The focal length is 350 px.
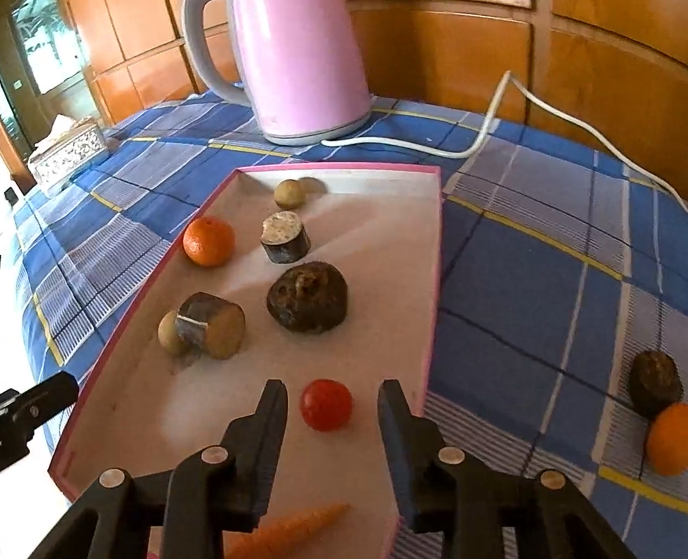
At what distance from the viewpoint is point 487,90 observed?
1.272ft

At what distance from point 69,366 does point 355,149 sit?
345 mm

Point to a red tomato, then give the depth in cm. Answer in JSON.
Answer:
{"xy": [327, 404], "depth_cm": 14.9}

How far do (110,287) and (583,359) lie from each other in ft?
1.235

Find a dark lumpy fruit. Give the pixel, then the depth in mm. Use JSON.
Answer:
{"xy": [307, 296], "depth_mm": 192}

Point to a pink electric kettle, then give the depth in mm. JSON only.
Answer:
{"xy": [298, 44], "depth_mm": 301}

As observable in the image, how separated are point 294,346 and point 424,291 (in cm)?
8.7

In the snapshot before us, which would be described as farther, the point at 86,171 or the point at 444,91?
the point at 86,171

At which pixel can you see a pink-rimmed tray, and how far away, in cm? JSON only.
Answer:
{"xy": [434, 264], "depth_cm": 19.3}

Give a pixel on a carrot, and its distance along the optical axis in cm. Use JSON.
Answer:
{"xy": [283, 529], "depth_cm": 11.8}

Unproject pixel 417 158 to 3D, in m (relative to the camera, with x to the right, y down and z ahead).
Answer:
(0.074, -0.122, 0.329)

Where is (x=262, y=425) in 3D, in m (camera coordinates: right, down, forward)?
(-0.022, 0.039, 0.085)

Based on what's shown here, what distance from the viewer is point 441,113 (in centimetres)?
40.1

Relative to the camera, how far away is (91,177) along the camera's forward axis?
0.503m

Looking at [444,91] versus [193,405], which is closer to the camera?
[193,405]

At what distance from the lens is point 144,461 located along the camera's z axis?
0.509ft

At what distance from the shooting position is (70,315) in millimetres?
247

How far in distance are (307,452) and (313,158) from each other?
0.970 feet

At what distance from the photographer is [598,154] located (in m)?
0.307

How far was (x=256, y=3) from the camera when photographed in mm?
268

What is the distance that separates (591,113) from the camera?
1.035 feet

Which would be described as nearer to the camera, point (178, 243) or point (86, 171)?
point (178, 243)
